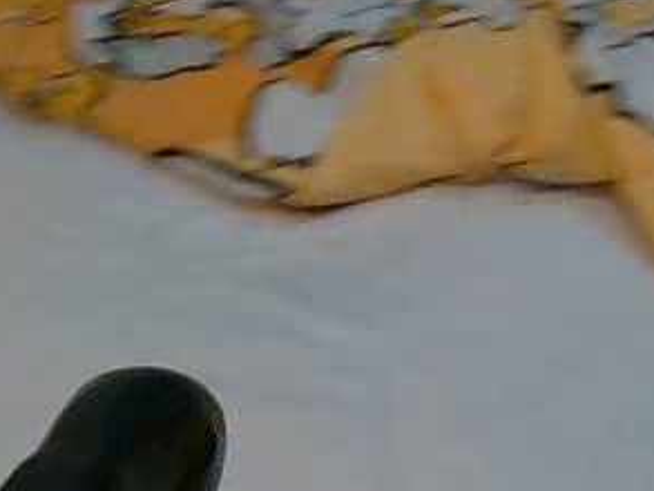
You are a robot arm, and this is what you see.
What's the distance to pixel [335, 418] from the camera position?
~33.7 cm
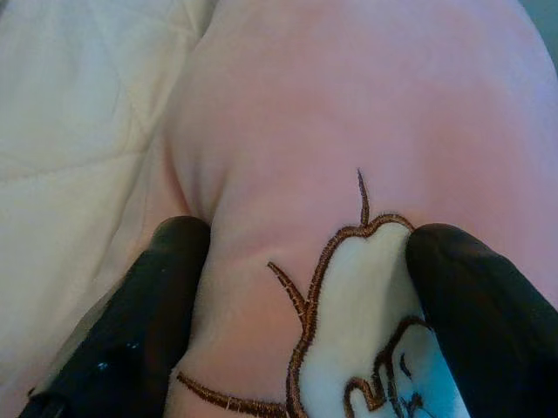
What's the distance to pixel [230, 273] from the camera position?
~8.3 cm
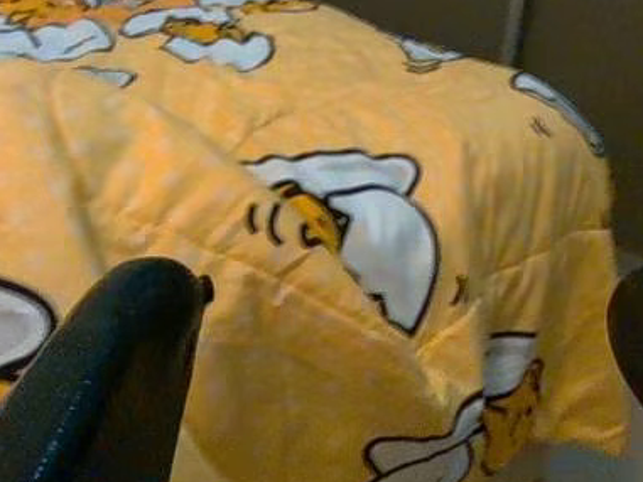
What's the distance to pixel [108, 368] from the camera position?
~7.2 cm
